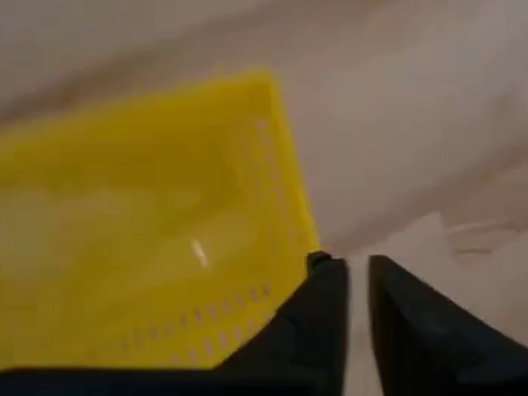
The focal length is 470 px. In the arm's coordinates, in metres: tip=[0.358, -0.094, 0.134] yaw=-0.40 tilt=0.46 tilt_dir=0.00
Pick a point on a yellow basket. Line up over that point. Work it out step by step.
Yellow basket: at (92, 238)
Where the gripper would land: (223, 190)
Offset right in the image ~ -0.061 m
Offset up in the image ~ -0.019 m
Image right, in the arm's axes = (cos(yaw), sin(yaw)) = (cos(-0.40), sin(-0.40)) = (0.921, -0.389)
Image up, in the arm's axes = (-sin(yaw), cos(yaw)) = (0.389, 0.921)
Move = offset right * image right + offset up * image up = -0.061 * (0.921, -0.389) + (-0.019) * (0.389, 0.921) = (-0.064, 0.006) m
Target = tip + move = (0.358, -0.094) + (-0.064, 0.006) = (0.294, -0.088) m
Length of the move = sqrt((-0.064)**2 + 0.006**2) = 0.064 m
Lined up already (within 0.02 m)? 0.064 >= 0.02, so no
